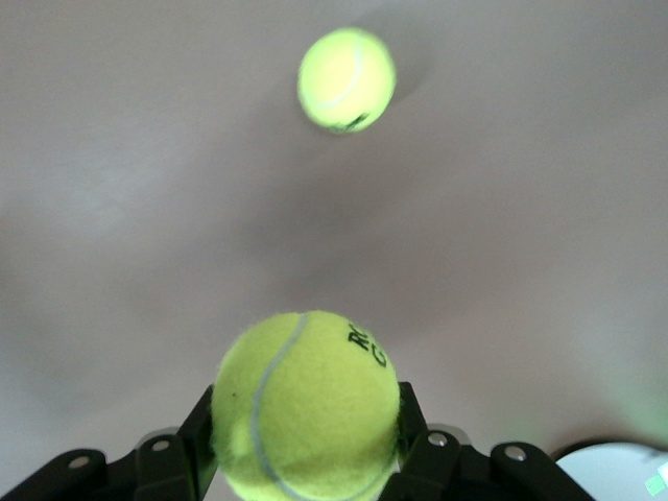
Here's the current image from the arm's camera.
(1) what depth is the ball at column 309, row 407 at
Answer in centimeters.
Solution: Maybe 11.5 cm.
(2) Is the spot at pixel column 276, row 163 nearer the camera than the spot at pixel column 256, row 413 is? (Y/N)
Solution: N
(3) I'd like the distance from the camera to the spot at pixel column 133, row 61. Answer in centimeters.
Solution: Roughly 32.5 cm from the viewpoint.
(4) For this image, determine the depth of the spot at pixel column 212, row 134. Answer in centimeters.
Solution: Estimated at 35.0 cm.
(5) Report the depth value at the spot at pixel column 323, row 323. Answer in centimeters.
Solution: It's roughly 13.7 cm from the lens.
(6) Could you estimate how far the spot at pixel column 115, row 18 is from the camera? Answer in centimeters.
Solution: Somewhere near 31.0 cm.
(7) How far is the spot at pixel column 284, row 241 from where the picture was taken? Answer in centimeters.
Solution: 39.9 cm.
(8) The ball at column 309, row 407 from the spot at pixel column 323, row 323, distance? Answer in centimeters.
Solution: They're about 3.0 cm apart.
